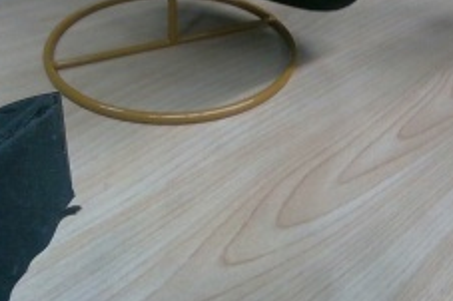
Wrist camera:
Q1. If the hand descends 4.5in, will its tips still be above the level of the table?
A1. no

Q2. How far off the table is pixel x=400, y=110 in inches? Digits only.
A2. 0.0

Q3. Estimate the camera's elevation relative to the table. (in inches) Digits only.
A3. 5.9

